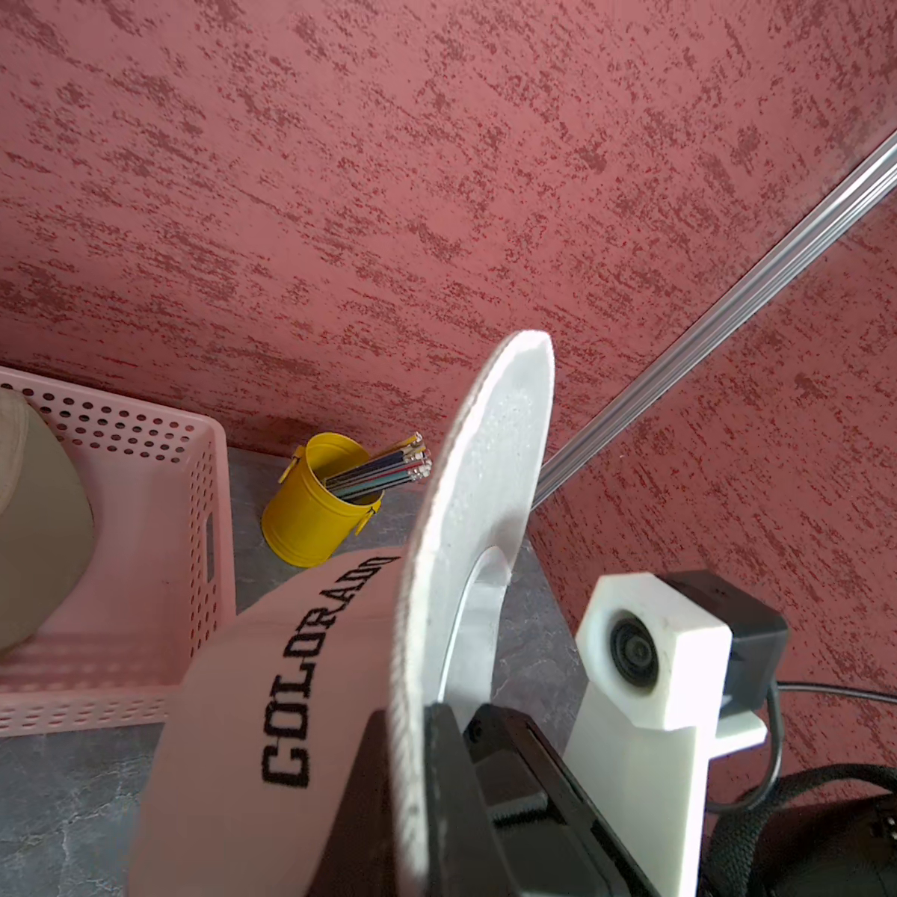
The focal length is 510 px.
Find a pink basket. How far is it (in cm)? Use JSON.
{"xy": [124, 599], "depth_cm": 43.6}
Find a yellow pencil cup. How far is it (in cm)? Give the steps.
Pixel: (308, 521)
Opposite edges: (285, 470), (352, 530)
Size in the image = √((352 − 285)² + (530 − 470)²) = 90 px
True size ≈ 9.2 cm
Depth = focal length × true size / size in the image = 510 × 9.2 / 90 = 52.1 cm
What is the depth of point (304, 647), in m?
0.120
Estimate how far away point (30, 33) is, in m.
0.322
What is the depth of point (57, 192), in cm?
38.9
